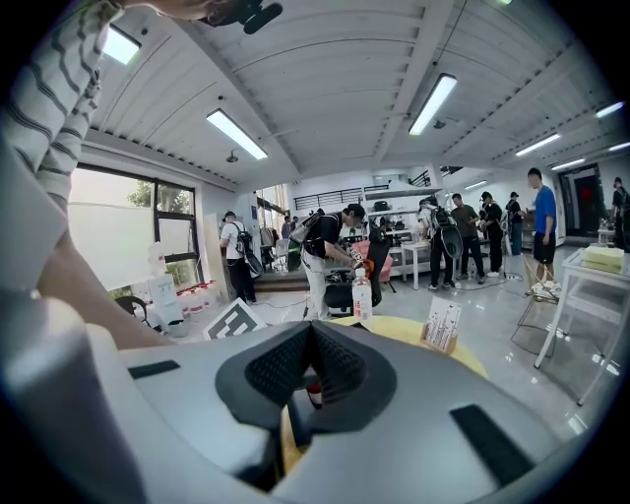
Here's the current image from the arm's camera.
(1) hey which is further back, the small card stand at (443, 326) or the spot at (429, 283)
Solution: The spot at (429, 283)
(2) Report the point-to-point distance between the spot at (198, 157) and the small card stand at (443, 326).
Solution: ~3.65 m
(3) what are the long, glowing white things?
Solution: they're fluorescent-style lights on the ceiling.
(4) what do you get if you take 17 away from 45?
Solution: 45 minus 17 is 28.
(5) What distance is the spot at (187, 230) from the camera at?
Solution: ~2.64 m
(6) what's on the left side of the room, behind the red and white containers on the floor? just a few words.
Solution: a large window
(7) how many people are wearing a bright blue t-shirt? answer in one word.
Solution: one
(8) Which of the spot at (283, 177) and the spot at (198, 157) is at the front, depth-wise?
Solution: The spot at (198, 157)
